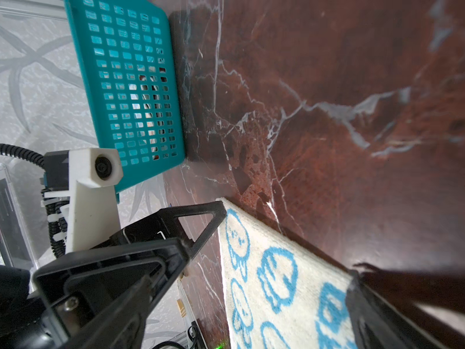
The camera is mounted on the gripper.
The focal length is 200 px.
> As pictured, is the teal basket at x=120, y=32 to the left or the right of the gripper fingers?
left
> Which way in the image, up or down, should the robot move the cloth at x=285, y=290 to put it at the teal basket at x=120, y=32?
up
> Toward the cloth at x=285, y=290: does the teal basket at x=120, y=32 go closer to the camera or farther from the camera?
closer
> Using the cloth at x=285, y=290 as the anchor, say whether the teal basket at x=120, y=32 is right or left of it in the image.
left
